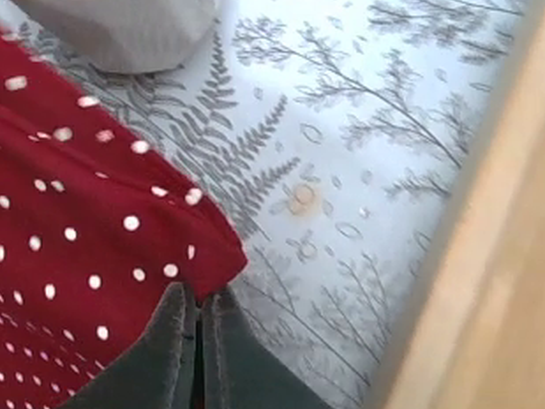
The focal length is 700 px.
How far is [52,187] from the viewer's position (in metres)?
0.168

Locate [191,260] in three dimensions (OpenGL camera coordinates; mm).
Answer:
(-18, -12, -154)

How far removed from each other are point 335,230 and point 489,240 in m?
0.073

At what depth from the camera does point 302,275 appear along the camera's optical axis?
0.977 ft

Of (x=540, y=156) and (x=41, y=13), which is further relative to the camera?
(x=540, y=156)

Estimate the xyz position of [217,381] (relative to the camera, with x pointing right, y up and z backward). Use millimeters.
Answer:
(-7, -24, -92)

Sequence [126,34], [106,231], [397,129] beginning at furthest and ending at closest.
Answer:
[397,129] > [126,34] > [106,231]

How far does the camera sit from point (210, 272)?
0.152 m

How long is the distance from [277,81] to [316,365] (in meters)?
0.124

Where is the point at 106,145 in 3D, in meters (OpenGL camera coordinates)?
(-0.042, 0.015, -0.172)

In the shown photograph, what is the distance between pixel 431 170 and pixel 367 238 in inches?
1.55

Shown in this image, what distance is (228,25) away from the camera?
313 mm

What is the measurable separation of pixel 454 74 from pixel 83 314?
20.1 cm

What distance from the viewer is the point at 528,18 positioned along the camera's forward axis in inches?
11.19

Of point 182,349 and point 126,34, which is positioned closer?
point 182,349

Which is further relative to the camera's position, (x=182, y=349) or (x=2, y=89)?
(x=2, y=89)

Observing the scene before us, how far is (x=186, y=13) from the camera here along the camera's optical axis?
252 millimetres

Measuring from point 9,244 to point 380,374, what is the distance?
0.156 m

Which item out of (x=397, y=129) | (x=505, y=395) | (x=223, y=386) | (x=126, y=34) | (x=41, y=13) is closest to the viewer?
(x=223, y=386)

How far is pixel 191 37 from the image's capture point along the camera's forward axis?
0.279 meters

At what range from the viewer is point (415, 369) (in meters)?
0.239

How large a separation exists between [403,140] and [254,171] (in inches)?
2.54

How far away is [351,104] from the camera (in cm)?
30.5
